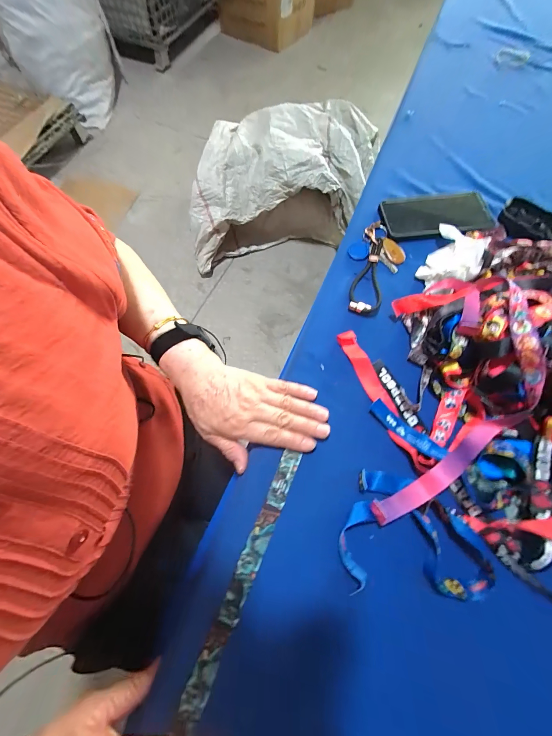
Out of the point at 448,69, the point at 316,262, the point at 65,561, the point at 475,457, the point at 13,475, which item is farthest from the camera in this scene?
the point at 316,262

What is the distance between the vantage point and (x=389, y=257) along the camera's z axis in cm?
41.7

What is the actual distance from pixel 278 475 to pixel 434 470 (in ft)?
0.536

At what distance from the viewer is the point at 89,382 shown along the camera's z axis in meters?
0.203

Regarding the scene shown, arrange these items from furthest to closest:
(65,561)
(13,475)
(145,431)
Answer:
(145,431)
(65,561)
(13,475)

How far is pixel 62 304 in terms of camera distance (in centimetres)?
20.1

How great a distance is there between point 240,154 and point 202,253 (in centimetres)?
41.9

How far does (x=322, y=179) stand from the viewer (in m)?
1.093

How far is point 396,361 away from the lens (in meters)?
0.371

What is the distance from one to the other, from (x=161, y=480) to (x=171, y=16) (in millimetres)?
2675

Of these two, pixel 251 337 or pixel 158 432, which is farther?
pixel 251 337

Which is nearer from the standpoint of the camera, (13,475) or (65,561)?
(13,475)

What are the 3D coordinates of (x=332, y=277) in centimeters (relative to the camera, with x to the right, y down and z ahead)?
(8.5, -13.6, 41.8)

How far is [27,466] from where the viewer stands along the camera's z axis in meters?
0.175

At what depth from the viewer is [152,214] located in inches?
55.38

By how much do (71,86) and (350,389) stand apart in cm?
237.2

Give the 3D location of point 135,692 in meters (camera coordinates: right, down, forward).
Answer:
(-0.131, 0.302, 0.261)

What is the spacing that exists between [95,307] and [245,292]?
107.6 cm

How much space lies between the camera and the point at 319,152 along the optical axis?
1.115 meters

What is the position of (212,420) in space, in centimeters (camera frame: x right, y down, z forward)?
(-7.0, 5.8, 31.1)

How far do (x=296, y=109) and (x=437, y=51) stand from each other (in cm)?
64.0

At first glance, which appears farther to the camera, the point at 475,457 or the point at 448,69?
the point at 448,69

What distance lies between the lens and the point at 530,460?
0.954 ft
